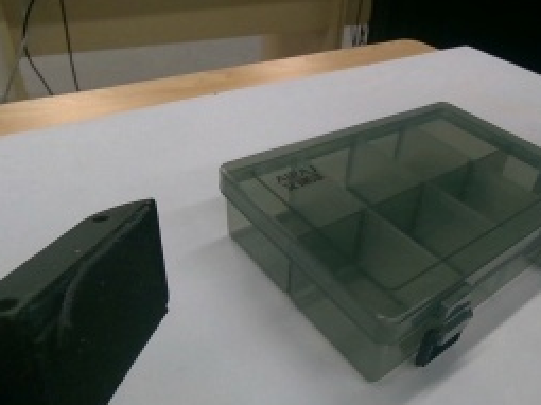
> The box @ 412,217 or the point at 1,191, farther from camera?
point at 1,191
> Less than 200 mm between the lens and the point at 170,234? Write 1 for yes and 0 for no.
0
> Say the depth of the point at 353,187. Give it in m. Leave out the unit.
0.260
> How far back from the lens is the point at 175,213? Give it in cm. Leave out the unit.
29.8
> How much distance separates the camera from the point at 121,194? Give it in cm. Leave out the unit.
31.3
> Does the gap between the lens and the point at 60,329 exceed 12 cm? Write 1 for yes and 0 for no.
0
